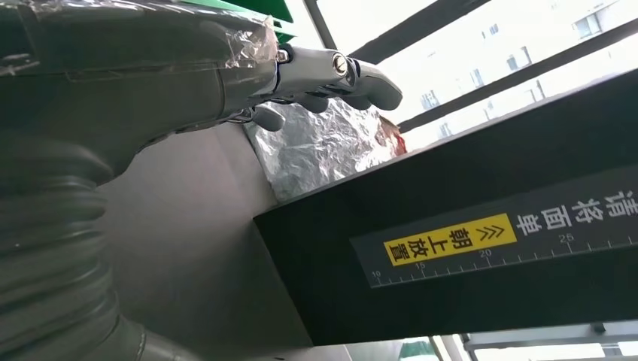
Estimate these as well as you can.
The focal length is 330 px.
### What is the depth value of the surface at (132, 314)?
20.9 centimeters

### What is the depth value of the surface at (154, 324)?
21.8 centimeters

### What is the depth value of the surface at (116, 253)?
21.2 centimeters

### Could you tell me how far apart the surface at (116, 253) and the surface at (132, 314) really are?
4.1 centimeters

